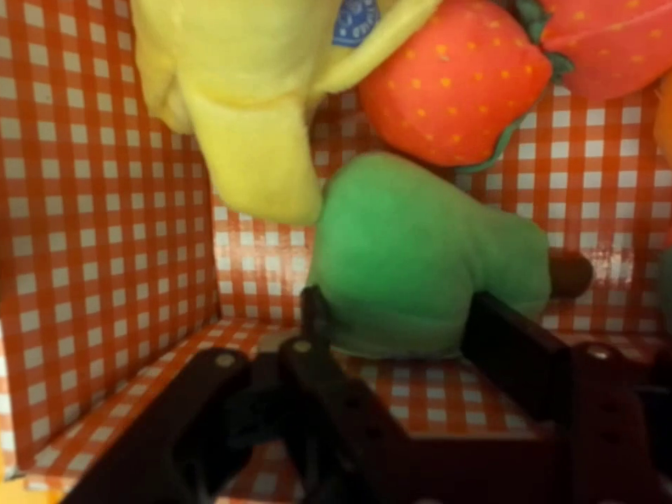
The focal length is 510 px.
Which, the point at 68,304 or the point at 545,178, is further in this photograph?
the point at 545,178

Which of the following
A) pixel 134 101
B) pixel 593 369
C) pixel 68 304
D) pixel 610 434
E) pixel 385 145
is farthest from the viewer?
pixel 385 145

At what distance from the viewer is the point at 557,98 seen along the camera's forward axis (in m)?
0.186

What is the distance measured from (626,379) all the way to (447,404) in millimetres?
48

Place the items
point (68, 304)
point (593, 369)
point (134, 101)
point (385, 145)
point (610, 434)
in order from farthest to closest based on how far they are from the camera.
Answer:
point (385, 145) → point (134, 101) → point (68, 304) → point (593, 369) → point (610, 434)

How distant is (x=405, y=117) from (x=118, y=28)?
10.0 cm

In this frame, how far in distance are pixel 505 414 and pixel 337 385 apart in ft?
0.214

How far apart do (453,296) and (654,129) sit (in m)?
0.083

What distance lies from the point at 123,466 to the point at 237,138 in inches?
3.45

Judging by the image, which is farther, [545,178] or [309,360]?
[545,178]

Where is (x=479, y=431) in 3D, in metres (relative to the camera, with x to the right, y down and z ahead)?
(0.038, 0.048, 0.139)

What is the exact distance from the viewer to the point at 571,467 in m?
0.080

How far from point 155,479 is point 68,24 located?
136 mm

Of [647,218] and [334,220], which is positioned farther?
[647,218]

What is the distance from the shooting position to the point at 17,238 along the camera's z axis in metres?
0.134

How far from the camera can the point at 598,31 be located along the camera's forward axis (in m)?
0.144

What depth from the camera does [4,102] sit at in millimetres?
132

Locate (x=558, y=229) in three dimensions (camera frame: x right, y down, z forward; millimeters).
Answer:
(80, -8, 193)

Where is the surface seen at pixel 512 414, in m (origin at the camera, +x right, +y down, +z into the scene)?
(0.048, 0.044, 0.144)

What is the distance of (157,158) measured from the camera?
18.3 cm

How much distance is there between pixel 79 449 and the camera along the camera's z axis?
13.8 cm

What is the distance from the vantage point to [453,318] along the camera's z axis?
15.8cm

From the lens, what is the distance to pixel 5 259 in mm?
131
